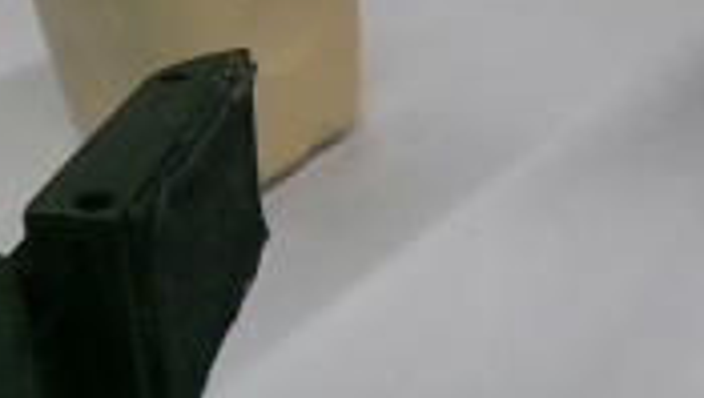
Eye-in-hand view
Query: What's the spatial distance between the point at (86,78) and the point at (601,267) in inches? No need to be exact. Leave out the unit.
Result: 7
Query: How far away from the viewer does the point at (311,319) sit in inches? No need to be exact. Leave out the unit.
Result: 10
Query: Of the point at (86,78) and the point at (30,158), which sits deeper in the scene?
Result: point at (30,158)
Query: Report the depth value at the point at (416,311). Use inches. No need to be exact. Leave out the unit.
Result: 10
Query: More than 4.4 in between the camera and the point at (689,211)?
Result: Yes
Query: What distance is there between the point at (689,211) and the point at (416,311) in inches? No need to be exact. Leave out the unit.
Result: 4
